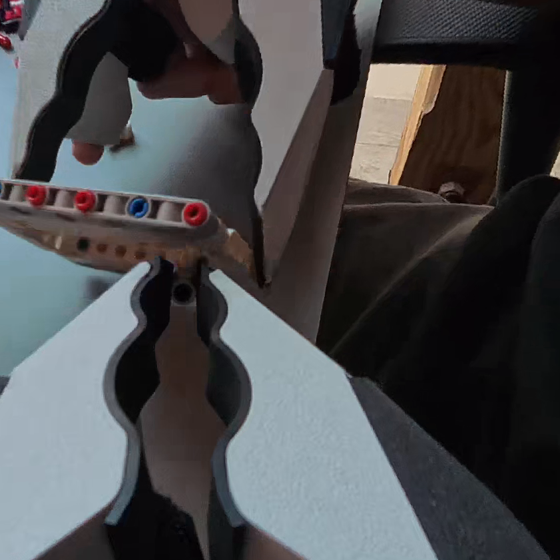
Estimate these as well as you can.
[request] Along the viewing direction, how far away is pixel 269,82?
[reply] 6.6 inches.
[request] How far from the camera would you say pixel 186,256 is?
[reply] Pixel 186,256 sits about 5.5 inches away.
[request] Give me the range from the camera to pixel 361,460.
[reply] It's 3.2 inches away.
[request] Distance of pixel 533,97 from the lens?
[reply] It's roughly 17.3 inches from the lens.
